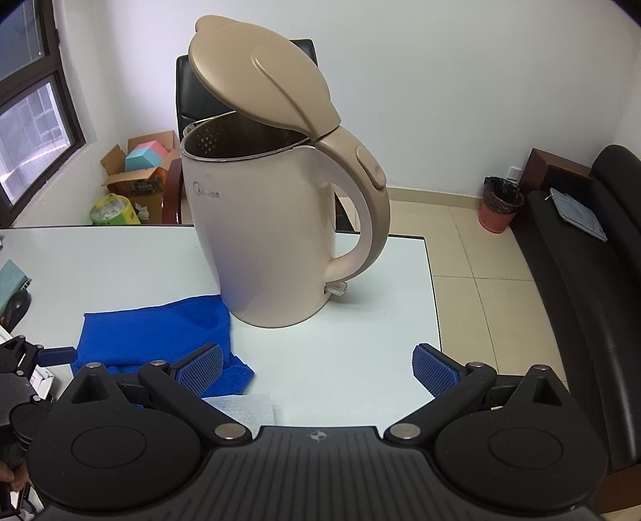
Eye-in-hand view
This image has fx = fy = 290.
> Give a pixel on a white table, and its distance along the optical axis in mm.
column 121, row 264, 426 millimetres
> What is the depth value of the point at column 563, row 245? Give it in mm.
1030
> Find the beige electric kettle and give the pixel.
column 264, row 240
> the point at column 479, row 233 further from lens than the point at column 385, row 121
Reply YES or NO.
YES.
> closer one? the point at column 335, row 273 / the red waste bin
point at column 335, row 273
